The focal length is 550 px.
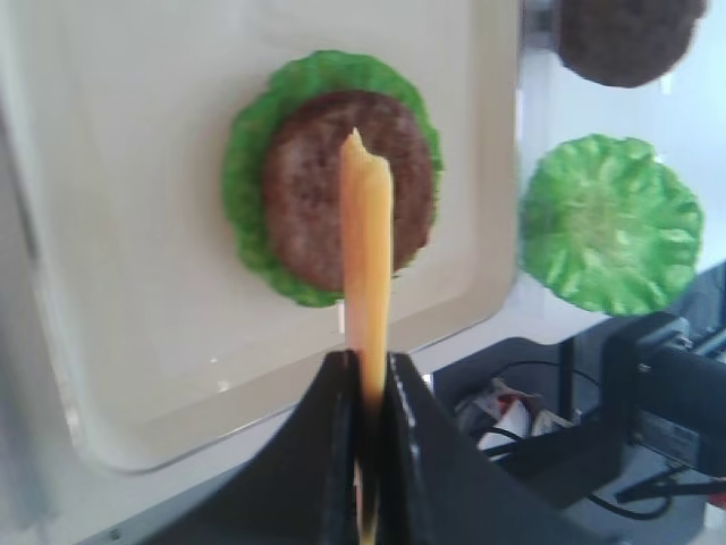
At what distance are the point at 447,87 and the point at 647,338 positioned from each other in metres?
0.324

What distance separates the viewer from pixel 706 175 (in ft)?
1.648

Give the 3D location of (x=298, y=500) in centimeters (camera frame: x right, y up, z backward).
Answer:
(-0.8, -3.0, -6.6)

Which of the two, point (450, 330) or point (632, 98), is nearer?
point (450, 330)

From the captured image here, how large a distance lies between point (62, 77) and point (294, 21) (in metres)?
0.104

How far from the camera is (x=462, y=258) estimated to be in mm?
354

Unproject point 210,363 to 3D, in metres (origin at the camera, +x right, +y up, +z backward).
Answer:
(-0.075, -0.057, -0.273)

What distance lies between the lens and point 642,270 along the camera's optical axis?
13.42 inches

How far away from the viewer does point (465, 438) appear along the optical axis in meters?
0.083

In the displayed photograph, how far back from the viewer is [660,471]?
0.511m

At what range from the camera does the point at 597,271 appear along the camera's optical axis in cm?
36.5

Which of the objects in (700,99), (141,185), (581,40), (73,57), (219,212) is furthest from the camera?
(700,99)

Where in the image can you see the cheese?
(369, 251)

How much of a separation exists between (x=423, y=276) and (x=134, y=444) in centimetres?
18.0

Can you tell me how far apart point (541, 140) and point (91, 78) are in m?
0.268

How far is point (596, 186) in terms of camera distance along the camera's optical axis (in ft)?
1.146

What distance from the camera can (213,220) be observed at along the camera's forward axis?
26.0 centimetres

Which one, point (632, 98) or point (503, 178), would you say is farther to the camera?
point (632, 98)
